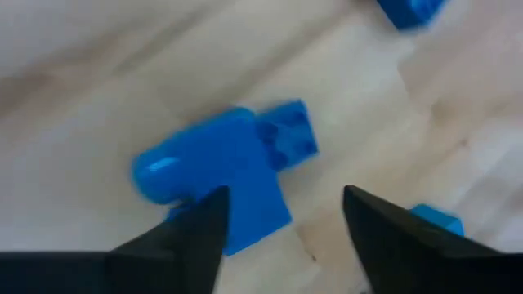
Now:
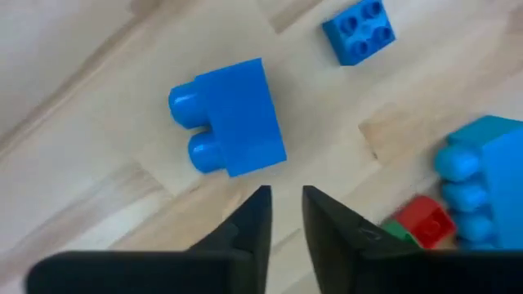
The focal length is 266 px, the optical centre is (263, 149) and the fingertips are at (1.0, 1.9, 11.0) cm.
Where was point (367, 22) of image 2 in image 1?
[288, 132]
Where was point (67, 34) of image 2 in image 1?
out of view
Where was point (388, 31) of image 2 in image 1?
[310, 145]
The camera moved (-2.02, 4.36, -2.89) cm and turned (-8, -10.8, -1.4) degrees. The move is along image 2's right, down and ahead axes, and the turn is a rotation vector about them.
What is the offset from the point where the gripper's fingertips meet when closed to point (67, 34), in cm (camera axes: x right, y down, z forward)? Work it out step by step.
In image 1: out of view, so can't triangulate
Depth: about 15.4 cm
Right of the camera: about -11.6 cm
Down from the camera: about -6.8 cm
From the fingertips = (right, down, depth) - fingertips = (-11.6, -6.8, 15.4) - (1.0, 1.9, 11.0) = (-12.6, -8.7, 4.4) cm
If I closed now, would that point be between the fingertips? no
